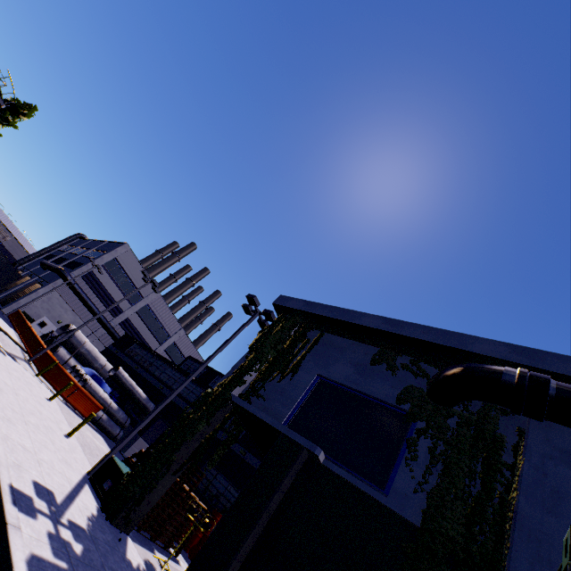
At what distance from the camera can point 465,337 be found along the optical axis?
9594 millimetres

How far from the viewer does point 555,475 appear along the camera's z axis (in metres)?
6.57

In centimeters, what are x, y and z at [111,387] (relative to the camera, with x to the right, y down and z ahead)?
(-1824, 1074, 3002)

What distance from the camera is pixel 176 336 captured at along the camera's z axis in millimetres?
46906

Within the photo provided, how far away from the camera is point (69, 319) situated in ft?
118

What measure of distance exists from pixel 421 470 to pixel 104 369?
30.0 metres

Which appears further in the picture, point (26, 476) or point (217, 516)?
point (217, 516)

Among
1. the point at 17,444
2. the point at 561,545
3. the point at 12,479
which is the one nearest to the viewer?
the point at 561,545

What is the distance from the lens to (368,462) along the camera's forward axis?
8.54 metres

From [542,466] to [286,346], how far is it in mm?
9059

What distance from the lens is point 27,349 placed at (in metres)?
22.4

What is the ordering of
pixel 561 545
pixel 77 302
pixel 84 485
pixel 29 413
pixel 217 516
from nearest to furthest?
pixel 561 545
pixel 84 485
pixel 29 413
pixel 217 516
pixel 77 302

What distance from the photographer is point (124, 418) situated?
2427 centimetres

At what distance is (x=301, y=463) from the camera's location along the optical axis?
349 inches

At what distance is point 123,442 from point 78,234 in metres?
56.3

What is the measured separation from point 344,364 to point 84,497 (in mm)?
9597

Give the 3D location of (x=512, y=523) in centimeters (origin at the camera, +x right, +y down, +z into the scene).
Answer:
(494, 517, 621)

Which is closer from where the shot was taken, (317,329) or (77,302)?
(317,329)

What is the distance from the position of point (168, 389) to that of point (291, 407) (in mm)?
20466

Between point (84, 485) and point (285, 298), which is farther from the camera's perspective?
point (285, 298)

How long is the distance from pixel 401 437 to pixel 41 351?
78.3 ft

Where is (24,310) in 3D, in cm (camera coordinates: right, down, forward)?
(-2982, 280, 3262)

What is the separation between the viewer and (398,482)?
780 centimetres
